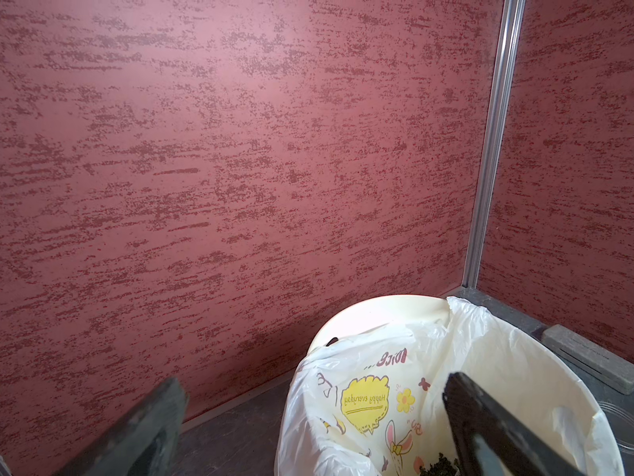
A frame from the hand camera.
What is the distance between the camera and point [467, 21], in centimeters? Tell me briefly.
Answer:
62.6 centimeters from the camera.
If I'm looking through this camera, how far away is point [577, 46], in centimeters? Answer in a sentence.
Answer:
It's 60.6 centimeters away.
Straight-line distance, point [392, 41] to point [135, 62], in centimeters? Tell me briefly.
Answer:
46.5 centimeters
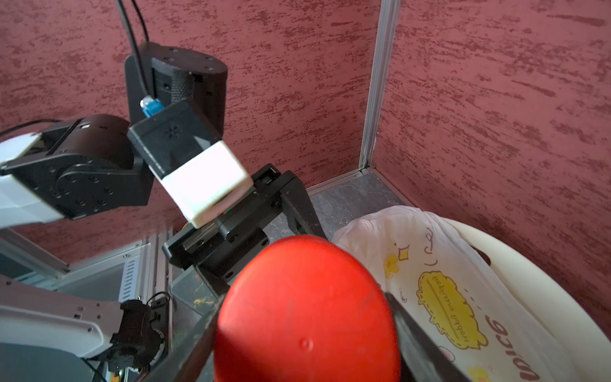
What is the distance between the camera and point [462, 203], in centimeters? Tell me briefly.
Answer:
54.1 centimeters from the camera.
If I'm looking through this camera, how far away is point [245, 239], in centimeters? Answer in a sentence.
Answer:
It's 17.6 centimeters away.
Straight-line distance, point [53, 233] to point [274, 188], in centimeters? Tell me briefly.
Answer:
73.1 centimeters
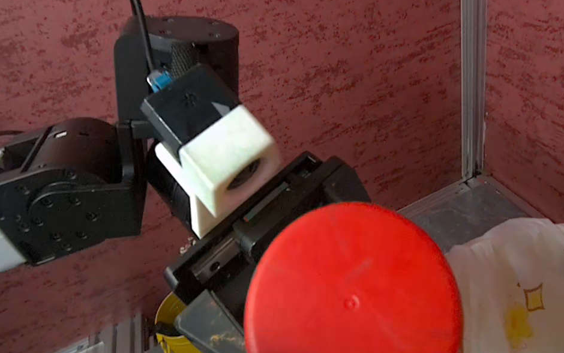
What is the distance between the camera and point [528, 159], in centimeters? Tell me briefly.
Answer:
69.4 centimeters from the camera.
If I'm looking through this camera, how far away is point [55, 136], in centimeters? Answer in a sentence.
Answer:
It's 28.0 centimeters away.
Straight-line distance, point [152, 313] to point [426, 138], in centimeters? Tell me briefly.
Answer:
61.3 centimeters
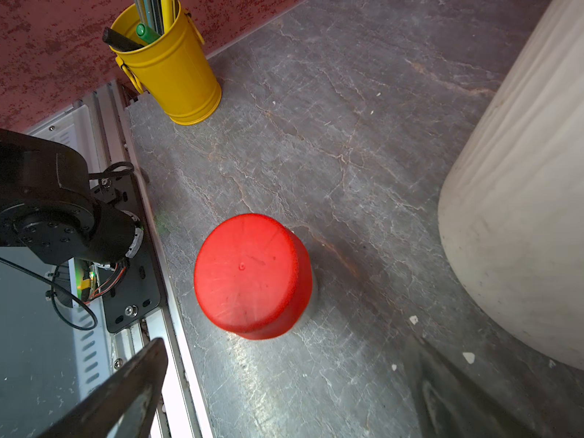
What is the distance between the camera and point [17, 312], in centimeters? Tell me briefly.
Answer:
30.3 centimeters from the camera.
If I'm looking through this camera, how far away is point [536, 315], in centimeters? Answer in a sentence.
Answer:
It's 17.2 centimeters away.
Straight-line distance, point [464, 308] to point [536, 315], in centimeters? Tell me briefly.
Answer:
6.4 centimeters
